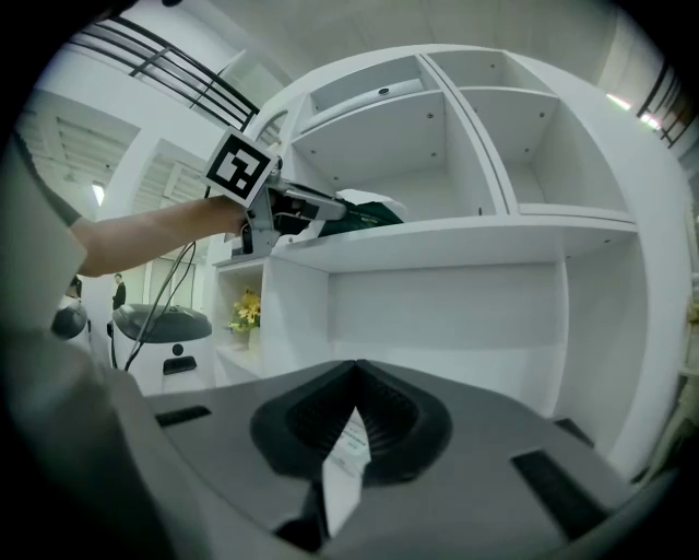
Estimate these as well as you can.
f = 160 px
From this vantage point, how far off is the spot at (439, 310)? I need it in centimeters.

Approx. 38.6 centimeters.

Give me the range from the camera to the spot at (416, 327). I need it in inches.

Approx. 15.9 inches.

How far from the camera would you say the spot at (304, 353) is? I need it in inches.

Approx. 15.6 inches.

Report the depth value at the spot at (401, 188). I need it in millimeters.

Approx. 469 millimeters.

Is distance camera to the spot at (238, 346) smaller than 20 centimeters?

Nope.

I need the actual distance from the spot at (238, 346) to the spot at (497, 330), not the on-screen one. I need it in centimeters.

Approx. 72.3 centimeters.

